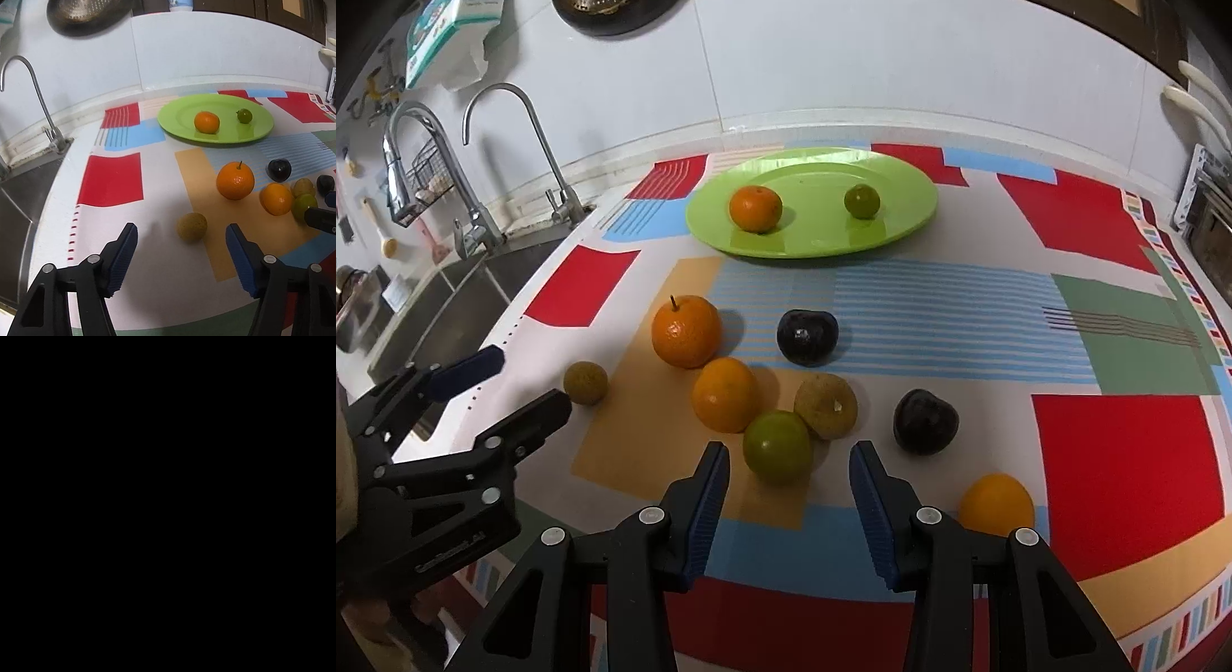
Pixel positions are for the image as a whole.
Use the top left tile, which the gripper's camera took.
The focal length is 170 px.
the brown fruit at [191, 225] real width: 28 mm
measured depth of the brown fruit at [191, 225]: 138 mm
